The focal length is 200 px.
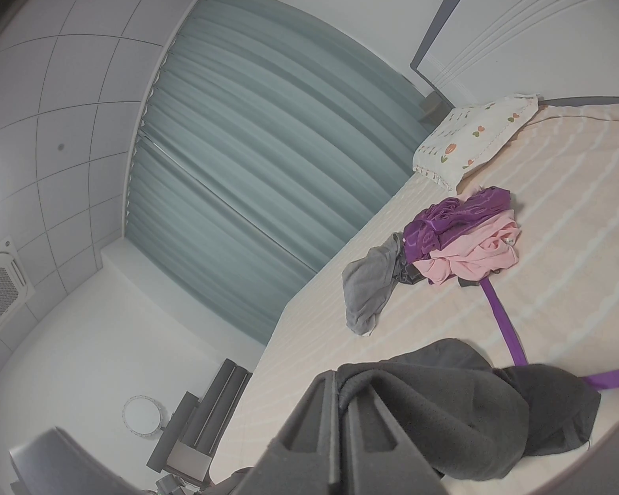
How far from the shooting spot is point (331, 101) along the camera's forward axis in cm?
131.9

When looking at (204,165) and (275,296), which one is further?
(275,296)

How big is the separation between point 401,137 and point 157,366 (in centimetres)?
361.1

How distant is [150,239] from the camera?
2.45m

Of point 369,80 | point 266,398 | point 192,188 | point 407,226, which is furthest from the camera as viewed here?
point 192,188

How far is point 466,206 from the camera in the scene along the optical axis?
12.87 inches

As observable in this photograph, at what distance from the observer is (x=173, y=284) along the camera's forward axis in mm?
2640

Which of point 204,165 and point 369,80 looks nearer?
point 369,80

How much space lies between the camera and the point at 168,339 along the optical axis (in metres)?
2.41

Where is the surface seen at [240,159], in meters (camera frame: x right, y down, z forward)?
(-0.599, -0.754, 1.679)

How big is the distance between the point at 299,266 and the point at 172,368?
223.5 centimetres

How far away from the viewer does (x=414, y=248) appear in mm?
423

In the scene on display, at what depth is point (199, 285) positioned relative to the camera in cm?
256.1

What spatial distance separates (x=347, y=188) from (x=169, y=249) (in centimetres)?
230.9

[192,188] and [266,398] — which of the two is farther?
[192,188]

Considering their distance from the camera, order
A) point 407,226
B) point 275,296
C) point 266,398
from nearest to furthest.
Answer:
point 407,226 < point 266,398 < point 275,296

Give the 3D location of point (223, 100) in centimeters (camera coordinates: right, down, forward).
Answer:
(-73.8, -122.9, 148.1)

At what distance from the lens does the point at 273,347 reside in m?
1.24

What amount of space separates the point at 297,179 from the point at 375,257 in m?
1.26

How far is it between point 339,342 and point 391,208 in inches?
31.25

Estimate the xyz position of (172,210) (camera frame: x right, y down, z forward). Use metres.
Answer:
(-1.556, -0.443, 2.116)

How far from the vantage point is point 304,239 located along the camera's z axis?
6.126ft

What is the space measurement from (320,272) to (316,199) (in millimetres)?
600
